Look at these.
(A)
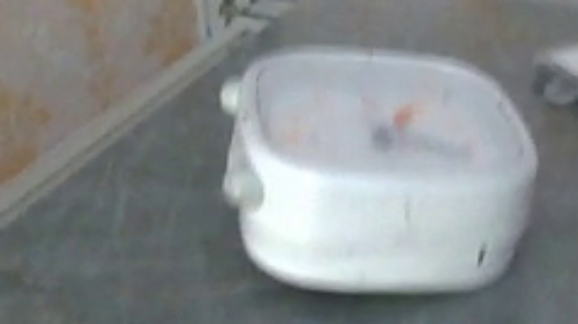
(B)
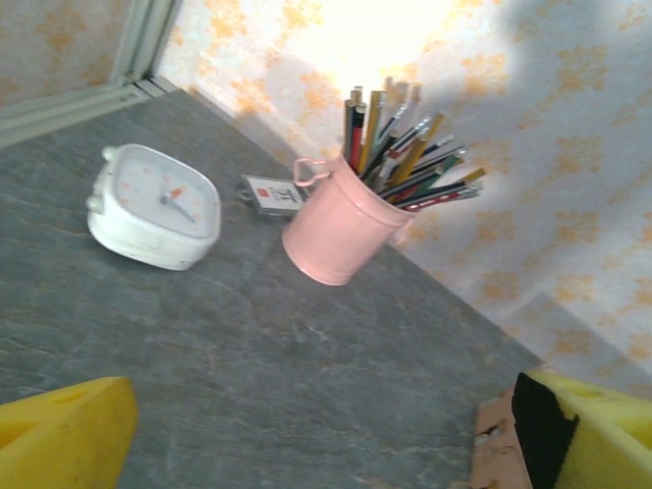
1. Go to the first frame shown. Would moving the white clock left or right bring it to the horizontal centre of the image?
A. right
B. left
B
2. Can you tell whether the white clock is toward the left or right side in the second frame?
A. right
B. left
B
